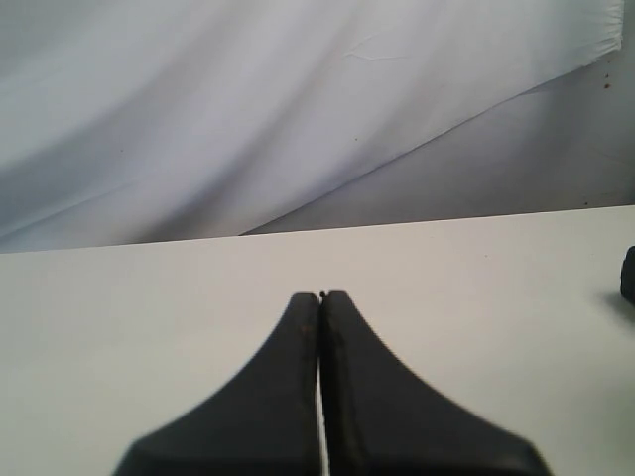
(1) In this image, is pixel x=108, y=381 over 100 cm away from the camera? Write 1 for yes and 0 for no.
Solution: 0
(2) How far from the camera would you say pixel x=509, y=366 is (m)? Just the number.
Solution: 0.428
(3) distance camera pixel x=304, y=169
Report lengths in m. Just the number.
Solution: 0.934
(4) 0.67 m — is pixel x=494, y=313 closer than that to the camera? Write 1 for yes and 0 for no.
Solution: 1
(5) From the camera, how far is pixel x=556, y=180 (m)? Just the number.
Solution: 1.029
